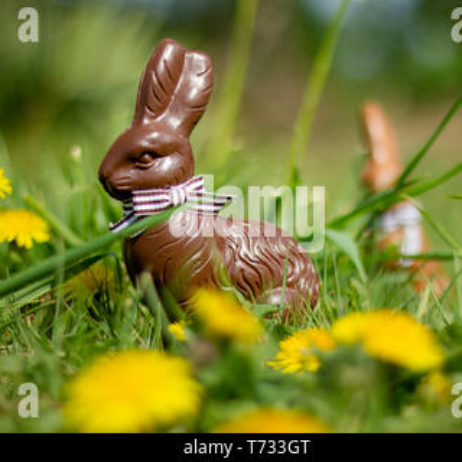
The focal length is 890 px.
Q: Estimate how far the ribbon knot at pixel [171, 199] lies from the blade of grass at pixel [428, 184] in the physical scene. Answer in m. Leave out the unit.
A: 0.143
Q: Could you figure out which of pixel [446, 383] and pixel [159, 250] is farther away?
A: pixel [159, 250]
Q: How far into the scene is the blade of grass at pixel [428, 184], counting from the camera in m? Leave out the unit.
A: 0.463
